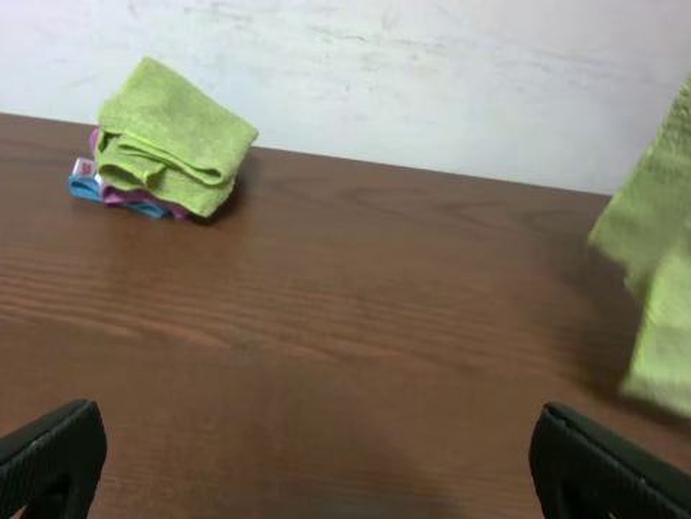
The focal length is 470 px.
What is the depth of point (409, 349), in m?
0.34
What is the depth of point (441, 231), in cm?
49.3
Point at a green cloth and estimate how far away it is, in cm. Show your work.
Pixel: (174, 143)
Edge pixels: (106, 103), (233, 188)
Size in the image = √((233 - 106)² + (188 - 103)²) = 153 px
Physical size ≈ 13.3 cm
Depth = focal length × physical size / size in the image = 470 × 13.3 / 153 = 40.9 cm
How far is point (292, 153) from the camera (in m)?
0.60
